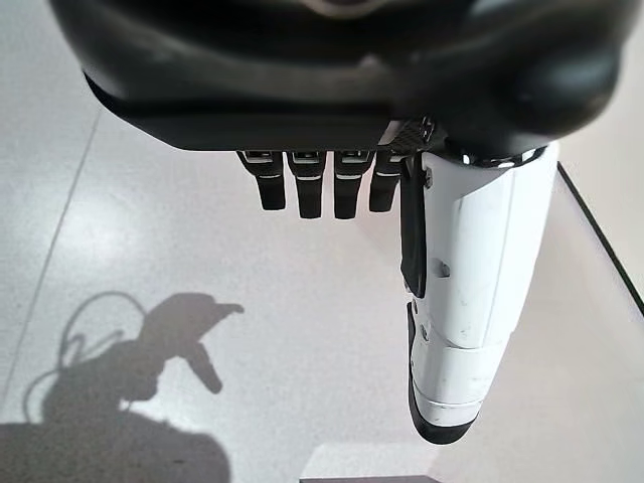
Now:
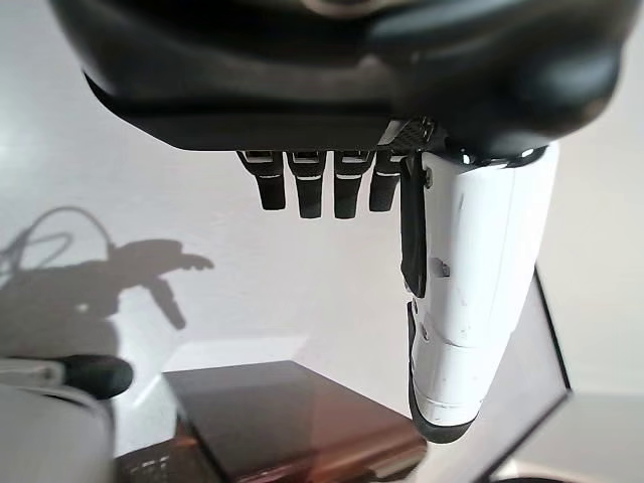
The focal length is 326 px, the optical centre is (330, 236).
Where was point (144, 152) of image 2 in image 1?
[290, 242]
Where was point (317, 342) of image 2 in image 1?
[470, 459]
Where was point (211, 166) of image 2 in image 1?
[346, 252]
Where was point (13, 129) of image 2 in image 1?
[188, 226]
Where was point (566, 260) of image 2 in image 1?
out of view
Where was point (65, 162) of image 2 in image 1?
[227, 255]
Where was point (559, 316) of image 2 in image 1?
out of view
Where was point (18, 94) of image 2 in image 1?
[193, 194]
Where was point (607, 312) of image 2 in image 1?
out of view
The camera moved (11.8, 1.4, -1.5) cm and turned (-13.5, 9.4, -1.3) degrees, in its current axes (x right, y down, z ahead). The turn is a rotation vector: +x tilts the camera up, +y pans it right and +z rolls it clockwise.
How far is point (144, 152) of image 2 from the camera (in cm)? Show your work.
Same point in image 1: (290, 242)
Lens distortion: small
Without the rotation = (290, 242) rotated by (13.5, -9.4, 1.3) degrees = (233, 161)
Disparity in x = 233 - 144 = 89 px
Pixels from centre = 233 - 330 = -97 px
Depth = (focal length * move right - pixels from centre * move ahead) / disparity = (326 * 11.8 - (-97) * (-1.5)) / 89 = (3846.8 - 145.5) / 89 = 3701.3 / 89 = 41.6 cm
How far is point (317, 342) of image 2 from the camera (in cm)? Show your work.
Same point in image 1: (470, 459)
Lens distortion: small
Without the rotation = (470, 459) rotated by (13.5, -9.4, 1.3) degrees = (395, 355)
Disparity in x = 395 - 317 = 78 px
Pixels from centre = 395 - 330 = 65 px
Depth = (focal length * move right - pixels from centre * move ahead) / disparity = (326 * 11.8 - 65 * (-1.5)) / 78 = (3846.8 - (-97.5)) / 78 = 3944.3 / 78 = 50.6 cm
